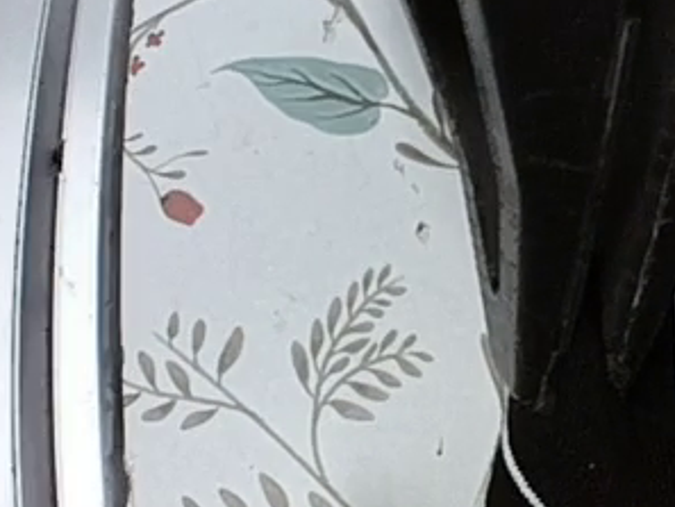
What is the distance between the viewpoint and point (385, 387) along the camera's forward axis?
121mm

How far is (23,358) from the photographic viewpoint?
0.135 meters

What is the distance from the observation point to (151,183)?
0.141m

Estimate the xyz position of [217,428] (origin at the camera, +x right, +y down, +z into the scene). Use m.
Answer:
(-0.020, 0.029, 0.124)

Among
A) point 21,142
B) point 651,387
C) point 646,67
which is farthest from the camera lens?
point 21,142

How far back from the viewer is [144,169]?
142 millimetres

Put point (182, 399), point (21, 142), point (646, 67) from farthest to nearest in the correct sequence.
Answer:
point (21, 142) → point (182, 399) → point (646, 67)

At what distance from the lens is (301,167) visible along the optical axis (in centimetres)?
13.6

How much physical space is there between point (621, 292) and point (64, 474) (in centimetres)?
9.6

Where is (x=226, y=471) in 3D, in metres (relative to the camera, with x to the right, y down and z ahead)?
(-0.018, 0.035, 0.122)

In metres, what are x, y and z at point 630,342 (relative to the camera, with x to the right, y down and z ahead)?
(0.038, 0.012, 0.096)

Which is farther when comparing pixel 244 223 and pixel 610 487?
pixel 244 223

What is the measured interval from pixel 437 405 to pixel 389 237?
0.029m

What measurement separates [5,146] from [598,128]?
122 mm

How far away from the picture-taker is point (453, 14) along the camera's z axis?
0.107 metres

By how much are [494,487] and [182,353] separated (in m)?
0.056

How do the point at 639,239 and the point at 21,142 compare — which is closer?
the point at 639,239

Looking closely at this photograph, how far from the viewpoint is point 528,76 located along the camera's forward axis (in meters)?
0.072

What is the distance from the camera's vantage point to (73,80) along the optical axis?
152 millimetres

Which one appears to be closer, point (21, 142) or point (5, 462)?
point (5, 462)

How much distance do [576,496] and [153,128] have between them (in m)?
0.099

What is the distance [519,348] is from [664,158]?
0.031 metres

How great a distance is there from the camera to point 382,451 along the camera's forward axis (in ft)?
0.388
